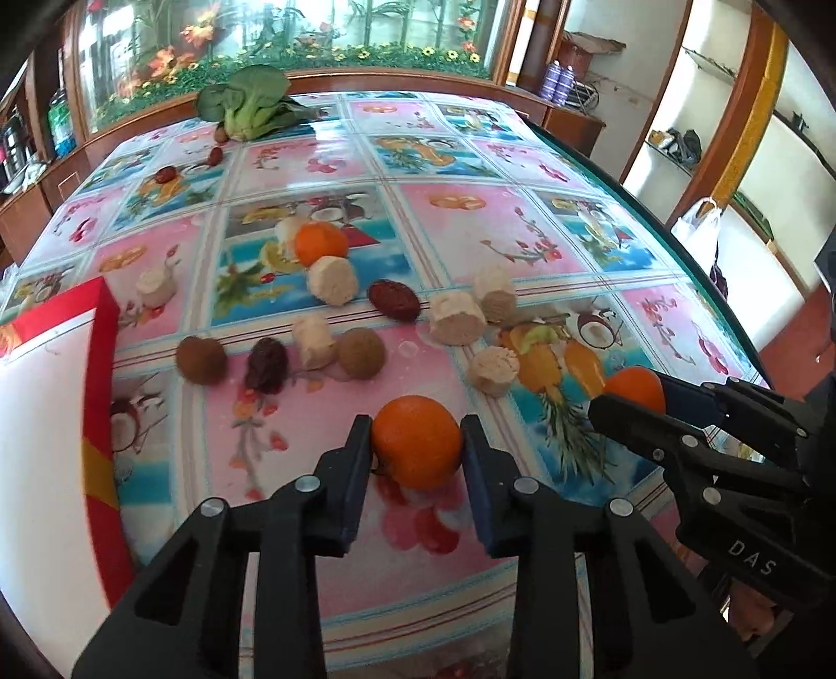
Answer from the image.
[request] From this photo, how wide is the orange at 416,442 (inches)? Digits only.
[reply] 1.2
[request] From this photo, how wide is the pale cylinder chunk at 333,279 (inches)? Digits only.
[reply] 1.0
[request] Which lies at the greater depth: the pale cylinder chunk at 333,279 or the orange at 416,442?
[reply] pale cylinder chunk
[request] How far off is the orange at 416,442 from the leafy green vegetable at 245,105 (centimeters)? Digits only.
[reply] 41.5
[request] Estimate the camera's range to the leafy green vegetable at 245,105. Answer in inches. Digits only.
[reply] 10.5
